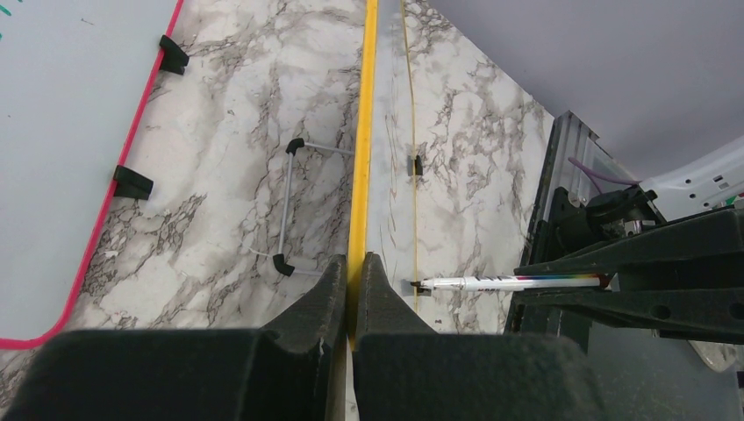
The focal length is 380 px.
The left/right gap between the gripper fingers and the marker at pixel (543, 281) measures 11.8 centimeters to the right.
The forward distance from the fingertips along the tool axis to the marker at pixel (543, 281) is 4.5 centimeters.
